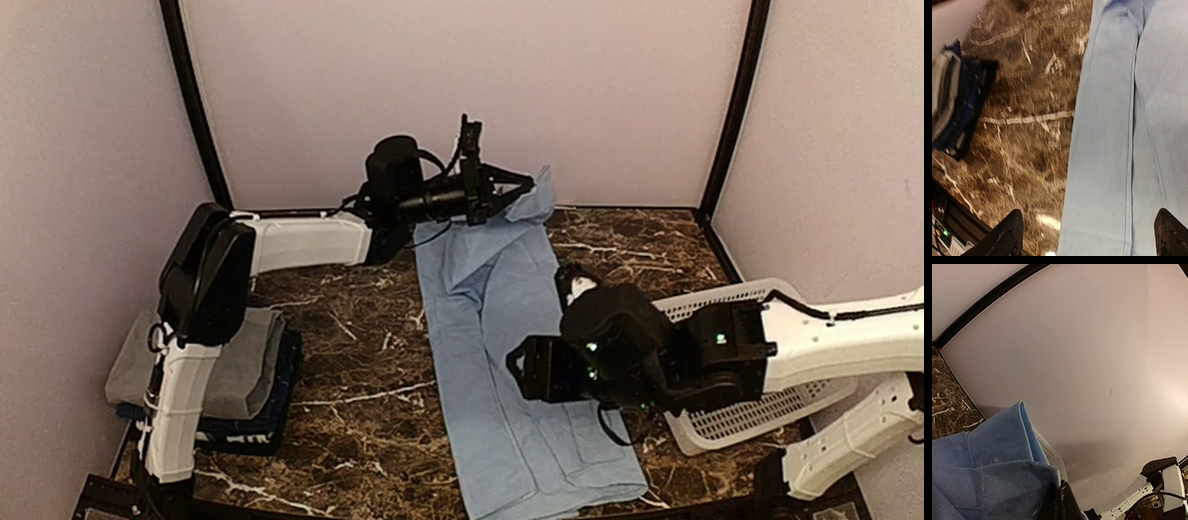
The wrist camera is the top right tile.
Prompt: Which way to the navy shirt at pixel (965, 107) from the tool tip, left or right?
Response: Left

Prompt: 0.71 metres forward along the gripper axis — would that still leave it short of the navy shirt at pixel (965, 107)?
Response: No

